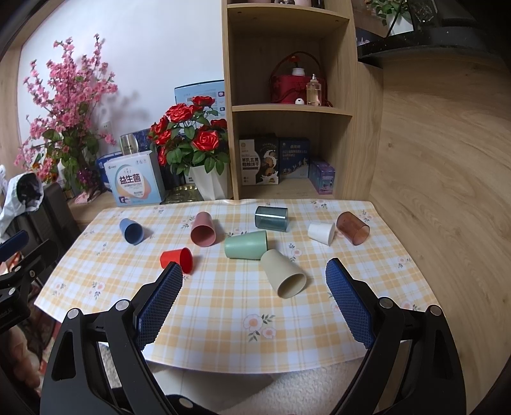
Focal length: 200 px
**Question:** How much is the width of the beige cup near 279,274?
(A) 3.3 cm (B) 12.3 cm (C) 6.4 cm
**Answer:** C

